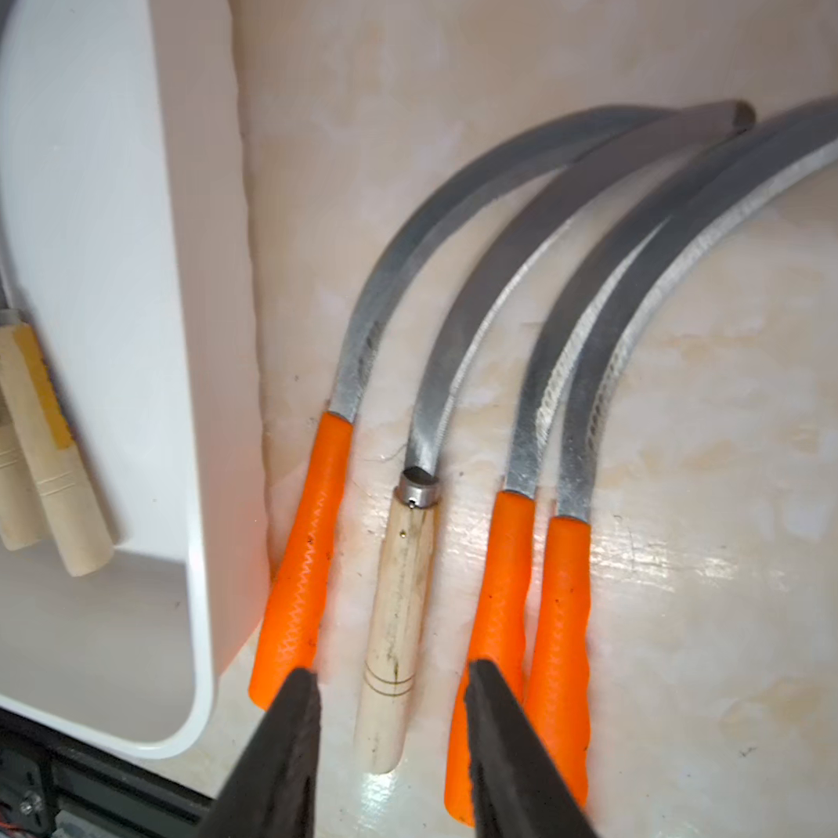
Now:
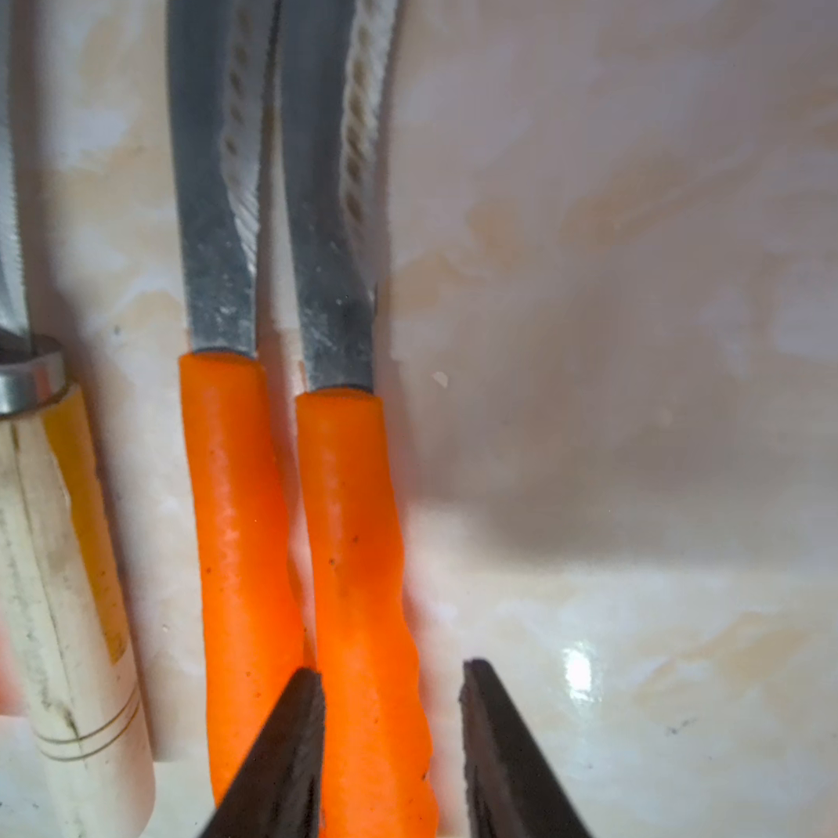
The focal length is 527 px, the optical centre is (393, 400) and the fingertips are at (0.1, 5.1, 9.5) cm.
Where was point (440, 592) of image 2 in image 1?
[604, 637]
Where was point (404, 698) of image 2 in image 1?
[575, 695]
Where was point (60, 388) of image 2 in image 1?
[437, 499]
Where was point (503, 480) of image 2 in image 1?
[646, 576]
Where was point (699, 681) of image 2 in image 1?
[758, 719]
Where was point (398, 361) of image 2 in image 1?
[599, 509]
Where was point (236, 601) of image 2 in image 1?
[500, 615]
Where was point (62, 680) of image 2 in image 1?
[400, 645]
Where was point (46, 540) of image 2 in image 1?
[419, 567]
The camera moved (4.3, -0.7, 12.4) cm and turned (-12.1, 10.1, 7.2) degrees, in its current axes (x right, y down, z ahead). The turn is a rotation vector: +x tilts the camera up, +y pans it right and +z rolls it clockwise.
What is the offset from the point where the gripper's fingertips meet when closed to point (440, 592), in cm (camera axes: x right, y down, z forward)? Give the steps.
In image 1: (604, 637)
Lens distortion: small, but non-square pixels can throw off triangulation
Depth ≈ 11.6 cm
Right of the camera ≈ 1.0 cm
Down from the camera ≈ 4.0 cm
Offset = (right, down, depth) - fingertips = (1.0, 4.0, 11.6) - (0.1, 5.1, 9.5) = (0.9, -1.1, 2.1) cm
Between the fingers? no
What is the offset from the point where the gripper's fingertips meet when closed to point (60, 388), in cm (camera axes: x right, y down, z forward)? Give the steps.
In image 1: (437, 499)
Lens distortion: small
With the camera's turn undone = (437, 499) rotated by (12.1, -10.1, -7.2) degrees = (349, 386)
Parallax in x = 349 - 60 = 289 px
Pixels from centre = 349 - 393 = -44 px
Depth = (focal length * move right - pixels from centre * move ahead) / parallax = (527 * 4.3 - (-44) * 12.4) / 289 = (2266.1 - (-545.6)) / 289 = 2811.7 / 289 = 9.7 cm
Right of the camera = (x - centre x) * depth / focal length = (60 - 393) * 9.7 / 527 = -6.1 cm
Down from the camera = (y - centre y) * depth / focal length = (388 - 400) * 9.7 / 527 = -0.2 cm
Offset = (right, down, depth) - fingertips = (-6.1, -0.2, 9.7) - (0.1, 5.1, 9.5) = (-6.2, -5.3, 0.2) cm
Between the fingers? no
